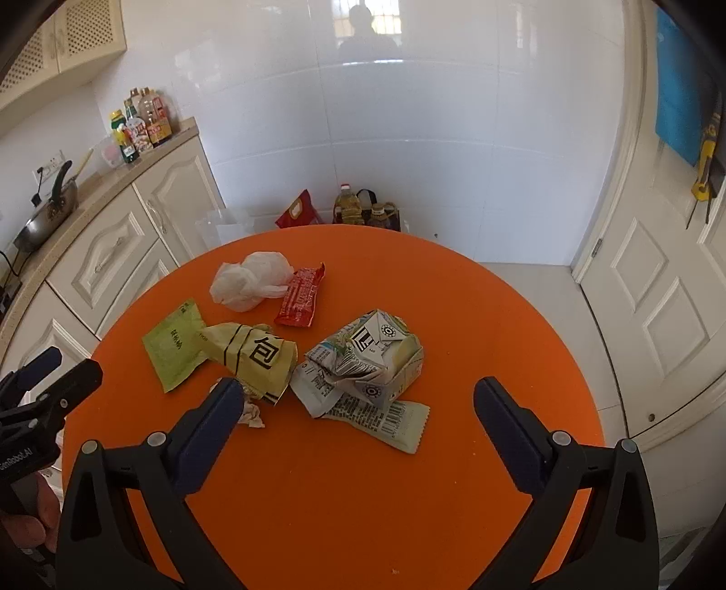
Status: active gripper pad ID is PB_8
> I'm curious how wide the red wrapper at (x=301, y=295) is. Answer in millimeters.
28mm
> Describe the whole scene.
A round orange table with a cluster of wrappers and a white plastic bag stands in a tiled kitchen. Cream cabinets with a pan and bottles on the counter are on the left, and a white door is on the right. Dark gripper parts reach in from the bottom and left, where part of a hand is also visible.
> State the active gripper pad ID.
The active gripper pad ID is PB_8.
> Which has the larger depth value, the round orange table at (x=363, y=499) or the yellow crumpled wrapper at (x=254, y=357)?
The yellow crumpled wrapper
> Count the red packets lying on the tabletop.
There is one red packet on the tabletop.
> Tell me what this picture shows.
Several crumpled wrappers and packets lie on a round orange table in a kitchen, with dark gripper jaws in the foreground.
